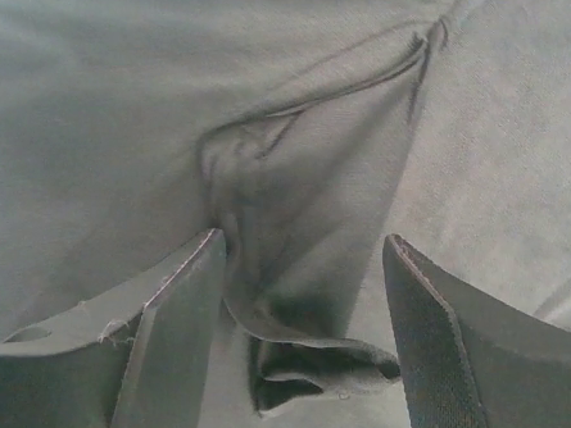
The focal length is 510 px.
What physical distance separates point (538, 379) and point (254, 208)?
128 millimetres

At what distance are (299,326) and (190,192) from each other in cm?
7.0

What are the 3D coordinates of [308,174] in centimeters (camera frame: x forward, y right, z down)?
(17.1, 0.8, -1.3)

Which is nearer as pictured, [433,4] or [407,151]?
[433,4]

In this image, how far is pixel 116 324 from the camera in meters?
0.082

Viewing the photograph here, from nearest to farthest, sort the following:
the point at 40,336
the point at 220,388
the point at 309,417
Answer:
the point at 40,336
the point at 220,388
the point at 309,417

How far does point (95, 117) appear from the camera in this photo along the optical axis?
14.4cm

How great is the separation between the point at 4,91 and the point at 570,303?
0.254 metres

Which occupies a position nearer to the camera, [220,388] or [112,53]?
[112,53]

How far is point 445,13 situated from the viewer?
0.525 feet

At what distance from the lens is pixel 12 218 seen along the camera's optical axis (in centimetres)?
15.0

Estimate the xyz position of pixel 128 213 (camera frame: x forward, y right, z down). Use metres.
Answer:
(0.159, -0.049, 0.000)

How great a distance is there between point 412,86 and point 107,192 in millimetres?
105

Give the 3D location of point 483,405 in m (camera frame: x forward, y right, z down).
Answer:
(0.065, 0.025, 0.025)

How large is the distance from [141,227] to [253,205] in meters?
0.037

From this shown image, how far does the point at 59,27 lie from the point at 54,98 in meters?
0.019

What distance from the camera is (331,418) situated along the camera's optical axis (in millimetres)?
227

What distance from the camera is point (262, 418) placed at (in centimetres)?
21.4

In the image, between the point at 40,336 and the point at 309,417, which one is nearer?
the point at 40,336

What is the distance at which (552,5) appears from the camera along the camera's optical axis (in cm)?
17.0

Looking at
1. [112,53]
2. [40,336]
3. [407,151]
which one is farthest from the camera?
[407,151]

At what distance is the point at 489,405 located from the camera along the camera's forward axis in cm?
6.3

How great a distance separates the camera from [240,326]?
0.598 feet
